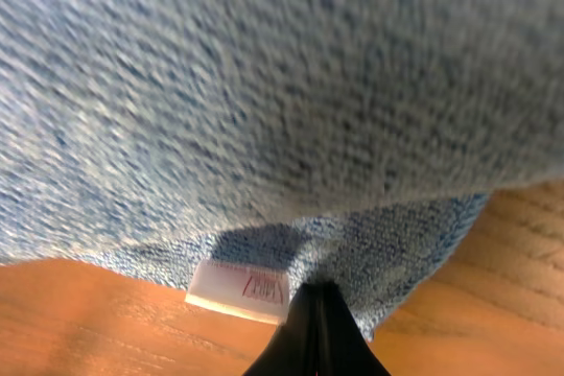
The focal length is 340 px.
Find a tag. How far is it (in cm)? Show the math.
Position in the image: (237, 290)
Edges: (234, 314), (245, 265)
Apparent span = √((245 − 234)² + (314 − 265)²) = 50 px
Actual span ≈ 1.3 cm
Depth = focal length × actual span ÷ apparent span = 340 × 1.3 ÷ 50 = 8.8 cm
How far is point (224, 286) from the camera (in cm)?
8.6
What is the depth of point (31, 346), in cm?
15.7
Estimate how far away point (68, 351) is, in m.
0.15
